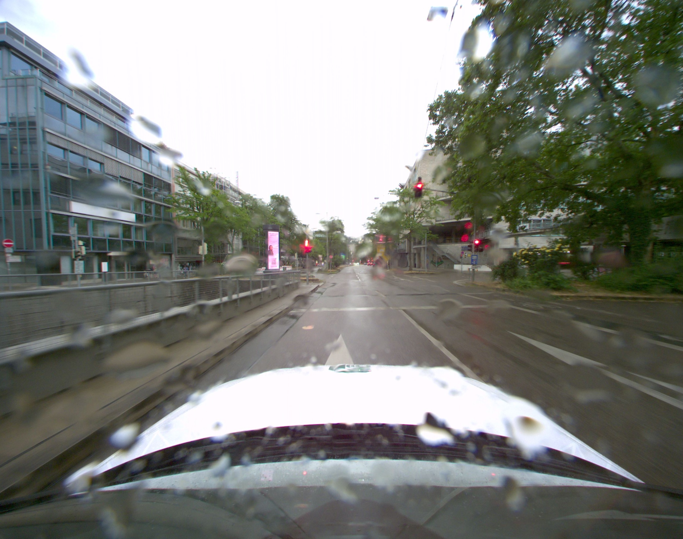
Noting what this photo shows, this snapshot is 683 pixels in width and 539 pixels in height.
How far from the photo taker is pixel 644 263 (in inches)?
455

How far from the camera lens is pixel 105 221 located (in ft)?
80.9

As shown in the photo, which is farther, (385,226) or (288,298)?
(385,226)

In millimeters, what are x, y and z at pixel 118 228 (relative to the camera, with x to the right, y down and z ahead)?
(-23348, -4052, 26154)

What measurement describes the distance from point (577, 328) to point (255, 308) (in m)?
8.62

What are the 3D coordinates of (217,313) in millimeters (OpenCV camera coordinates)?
(-3160, 1106, 6276)

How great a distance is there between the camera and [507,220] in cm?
1925

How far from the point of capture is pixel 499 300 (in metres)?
10.1

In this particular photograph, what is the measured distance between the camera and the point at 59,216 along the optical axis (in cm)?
2227

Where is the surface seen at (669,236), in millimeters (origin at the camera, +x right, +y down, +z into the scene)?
(21569, -2073, 17028)

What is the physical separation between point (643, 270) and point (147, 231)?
45997mm

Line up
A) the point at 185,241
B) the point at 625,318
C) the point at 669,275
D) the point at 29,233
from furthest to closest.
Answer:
the point at 185,241 → the point at 29,233 → the point at 669,275 → the point at 625,318

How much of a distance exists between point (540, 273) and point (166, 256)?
3929 cm

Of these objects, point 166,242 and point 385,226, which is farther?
point 385,226

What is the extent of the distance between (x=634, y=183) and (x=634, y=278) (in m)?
6.31

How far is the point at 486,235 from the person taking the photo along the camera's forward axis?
123 feet

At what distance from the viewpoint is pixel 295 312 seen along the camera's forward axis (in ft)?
28.6

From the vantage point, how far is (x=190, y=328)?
5.23m

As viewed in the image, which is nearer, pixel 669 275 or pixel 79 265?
pixel 669 275

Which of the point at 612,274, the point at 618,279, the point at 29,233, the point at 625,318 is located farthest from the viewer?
the point at 29,233

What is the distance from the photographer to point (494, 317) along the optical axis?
7.14 metres

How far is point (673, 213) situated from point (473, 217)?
12.8 metres

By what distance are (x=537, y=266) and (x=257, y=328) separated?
1327 cm
